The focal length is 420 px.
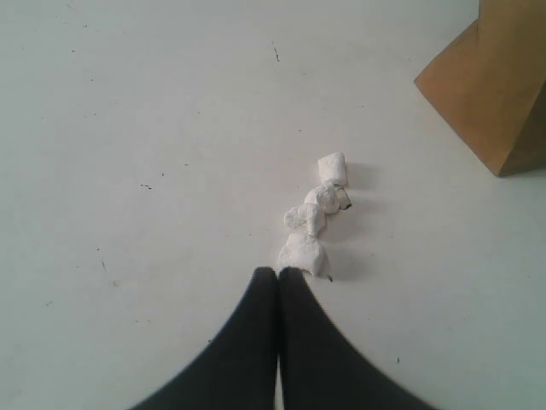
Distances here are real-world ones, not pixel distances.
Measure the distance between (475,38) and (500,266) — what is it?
0.18 meters

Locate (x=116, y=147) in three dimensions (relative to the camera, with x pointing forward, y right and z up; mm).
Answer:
(334, -123, 31)

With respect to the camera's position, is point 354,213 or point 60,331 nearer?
point 60,331

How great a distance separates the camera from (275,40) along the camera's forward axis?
1.570 ft

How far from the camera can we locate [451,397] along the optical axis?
8.60 inches

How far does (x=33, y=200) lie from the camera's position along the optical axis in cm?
29.0

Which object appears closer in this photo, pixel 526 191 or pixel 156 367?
pixel 156 367

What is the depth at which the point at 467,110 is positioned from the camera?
35.5cm

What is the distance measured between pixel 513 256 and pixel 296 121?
197 millimetres

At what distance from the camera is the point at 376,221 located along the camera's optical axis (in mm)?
300

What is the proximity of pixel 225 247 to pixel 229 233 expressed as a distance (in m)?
0.01

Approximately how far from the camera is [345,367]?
70 millimetres

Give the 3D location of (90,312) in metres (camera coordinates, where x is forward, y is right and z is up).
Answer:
(0.237, -0.102, -0.070)

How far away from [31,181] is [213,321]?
0.17 metres

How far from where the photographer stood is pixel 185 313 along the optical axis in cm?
24.0

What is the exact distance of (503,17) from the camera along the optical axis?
300 millimetres

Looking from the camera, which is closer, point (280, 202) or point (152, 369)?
point (152, 369)

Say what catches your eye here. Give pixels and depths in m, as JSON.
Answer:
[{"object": "sweets", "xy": [313, 222], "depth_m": 0.278}, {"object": "bag", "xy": [495, 85], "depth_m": 0.320}]
